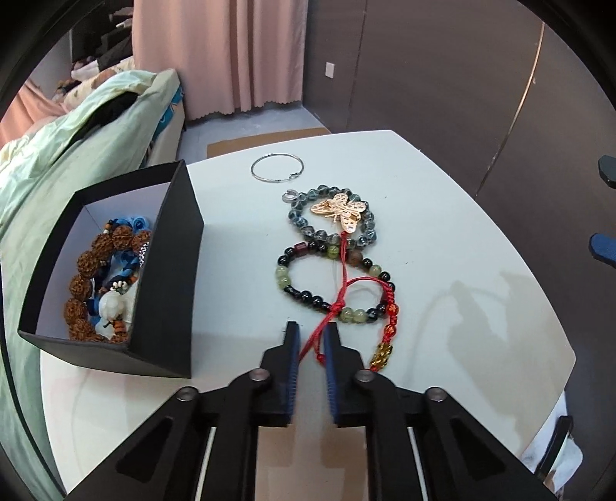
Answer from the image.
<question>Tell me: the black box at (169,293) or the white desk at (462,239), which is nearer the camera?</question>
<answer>the black box</answer>
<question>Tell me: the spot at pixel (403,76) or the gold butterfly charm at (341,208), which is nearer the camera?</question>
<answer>the gold butterfly charm at (341,208)</answer>
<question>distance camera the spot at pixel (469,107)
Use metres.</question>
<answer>0.394 metres</answer>
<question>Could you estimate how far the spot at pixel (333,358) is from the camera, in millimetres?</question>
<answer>92 millimetres</answer>
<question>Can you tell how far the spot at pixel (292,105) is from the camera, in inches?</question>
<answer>56.1 inches</answer>
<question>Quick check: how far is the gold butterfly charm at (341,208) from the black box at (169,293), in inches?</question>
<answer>5.1 inches</answer>
